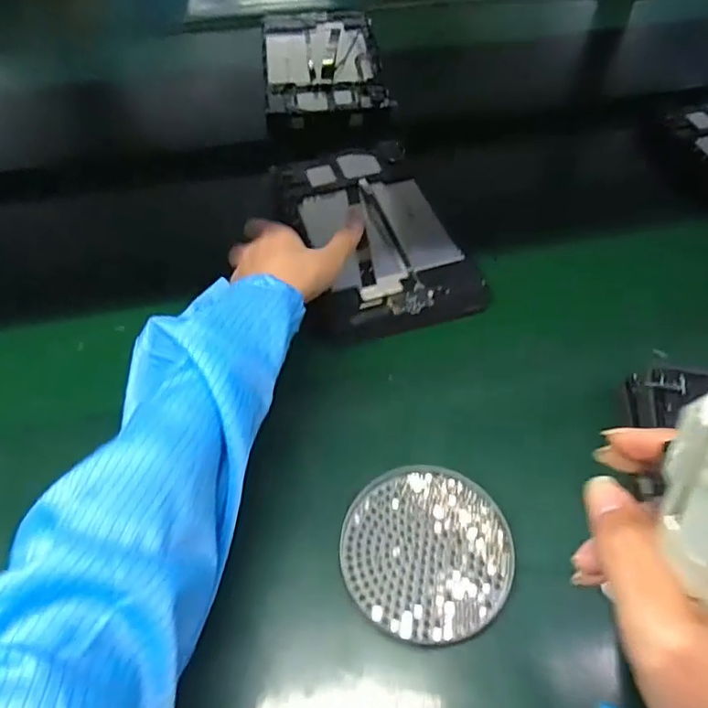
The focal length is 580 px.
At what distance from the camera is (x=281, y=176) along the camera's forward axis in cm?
61.8

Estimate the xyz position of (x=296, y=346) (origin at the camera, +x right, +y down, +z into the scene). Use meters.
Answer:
(-0.050, -0.007, 0.507)

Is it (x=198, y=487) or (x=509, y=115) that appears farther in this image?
(x=509, y=115)

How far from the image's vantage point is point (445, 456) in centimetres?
51.2

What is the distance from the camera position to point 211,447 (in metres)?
0.317

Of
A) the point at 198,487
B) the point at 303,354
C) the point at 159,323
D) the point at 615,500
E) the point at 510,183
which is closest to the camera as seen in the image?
the point at 615,500

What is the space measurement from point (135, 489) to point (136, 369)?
0.378 ft

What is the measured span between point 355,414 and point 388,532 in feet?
0.436

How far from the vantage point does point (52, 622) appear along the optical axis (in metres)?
0.231

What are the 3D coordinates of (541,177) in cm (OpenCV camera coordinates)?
(21.6, -20.4, 66.7)

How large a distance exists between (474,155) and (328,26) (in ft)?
1.019

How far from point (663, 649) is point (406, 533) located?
0.772 ft

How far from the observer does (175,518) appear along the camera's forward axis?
28.2 cm

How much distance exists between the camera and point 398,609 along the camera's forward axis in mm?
375

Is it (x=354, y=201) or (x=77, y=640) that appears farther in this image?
(x=354, y=201)

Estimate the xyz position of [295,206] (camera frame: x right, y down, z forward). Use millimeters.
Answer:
(-60, -153, 597)

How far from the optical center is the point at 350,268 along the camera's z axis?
21.31 inches

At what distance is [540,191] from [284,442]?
41.7 cm

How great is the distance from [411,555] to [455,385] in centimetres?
17.4

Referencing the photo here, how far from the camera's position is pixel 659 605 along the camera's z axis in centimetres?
18.3

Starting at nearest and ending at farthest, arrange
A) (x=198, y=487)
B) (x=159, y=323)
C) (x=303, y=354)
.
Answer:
1. (x=198, y=487)
2. (x=159, y=323)
3. (x=303, y=354)

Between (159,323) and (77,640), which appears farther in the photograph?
(159,323)

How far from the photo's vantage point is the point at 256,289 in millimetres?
376
